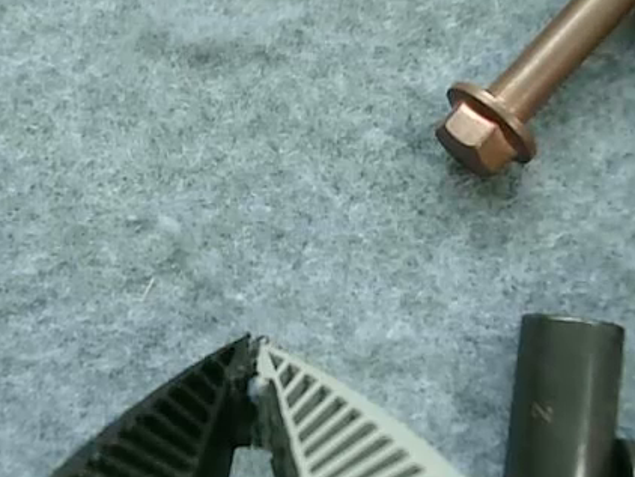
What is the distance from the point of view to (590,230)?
137 mm

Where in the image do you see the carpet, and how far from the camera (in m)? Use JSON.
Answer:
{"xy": [35, 122], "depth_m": 0.150}

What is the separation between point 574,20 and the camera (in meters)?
0.13

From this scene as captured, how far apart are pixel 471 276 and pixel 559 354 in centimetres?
2.4

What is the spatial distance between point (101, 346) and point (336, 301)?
0.05 meters

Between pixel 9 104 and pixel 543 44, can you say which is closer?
pixel 543 44

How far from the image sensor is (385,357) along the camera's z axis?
137 mm

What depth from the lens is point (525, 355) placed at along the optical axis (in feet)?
0.41

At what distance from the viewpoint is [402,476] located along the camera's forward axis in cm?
8.8

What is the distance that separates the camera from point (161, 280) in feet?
0.47

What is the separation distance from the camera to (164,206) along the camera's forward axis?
145 mm

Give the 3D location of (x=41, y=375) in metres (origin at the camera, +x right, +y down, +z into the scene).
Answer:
(-0.059, 0.029, 0.143)

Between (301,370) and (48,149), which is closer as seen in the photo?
(301,370)

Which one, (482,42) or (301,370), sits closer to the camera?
(301,370)

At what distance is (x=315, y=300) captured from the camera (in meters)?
0.14

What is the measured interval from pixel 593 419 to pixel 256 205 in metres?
0.08

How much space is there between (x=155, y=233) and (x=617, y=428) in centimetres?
10.0

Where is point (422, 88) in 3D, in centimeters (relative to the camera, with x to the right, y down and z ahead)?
(2.2, -3.1, 14.4)
